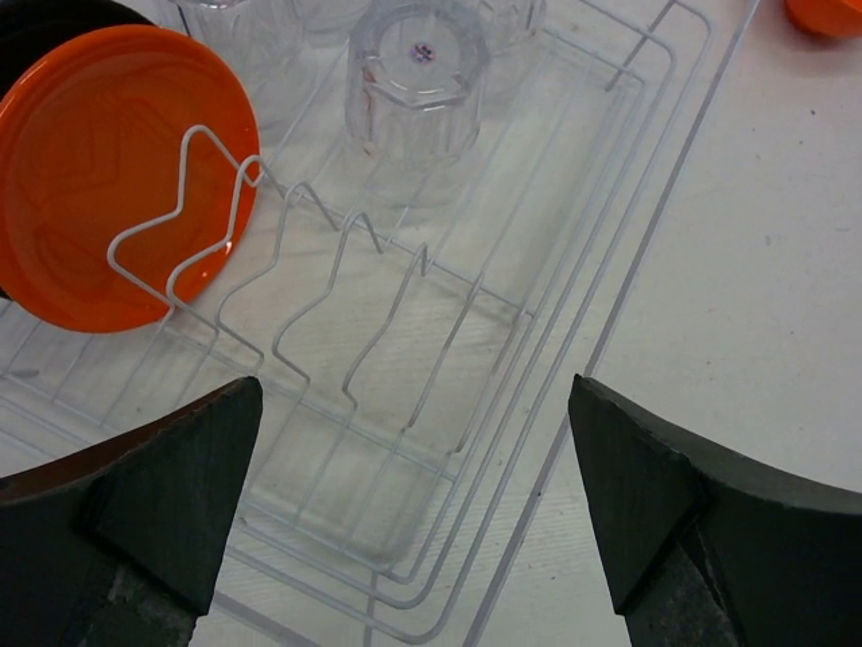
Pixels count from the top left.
**Question:** Want the orange-red plate at column 107, row 188 farther from the image centre? Push it from which side, right or left?
**Answer:** right

**Question:** Suppose a robot drags the orange-red plate at column 107, row 188 a little to the left. Relative to the image, is that toward the centre or away from the centre?
**Answer:** away from the centre

